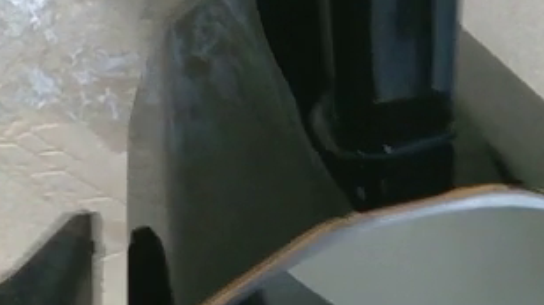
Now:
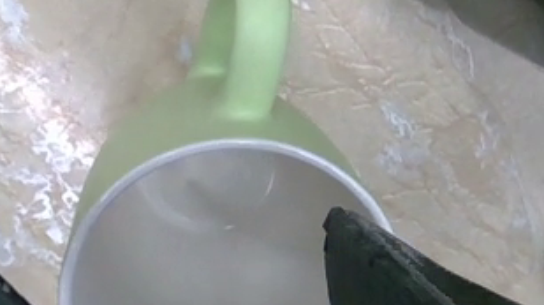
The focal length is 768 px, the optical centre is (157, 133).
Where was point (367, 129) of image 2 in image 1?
hidden
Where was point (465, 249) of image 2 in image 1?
out of view
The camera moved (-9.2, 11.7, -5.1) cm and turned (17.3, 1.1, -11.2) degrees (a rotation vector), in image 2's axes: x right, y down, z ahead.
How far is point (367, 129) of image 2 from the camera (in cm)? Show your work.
Same point in image 1: hidden, so can't triangulate
Depth by eye ≈ 27.2 cm
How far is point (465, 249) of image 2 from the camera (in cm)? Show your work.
Same point in image 1: out of view, so can't triangulate
Depth by eye ≈ 28.7 cm
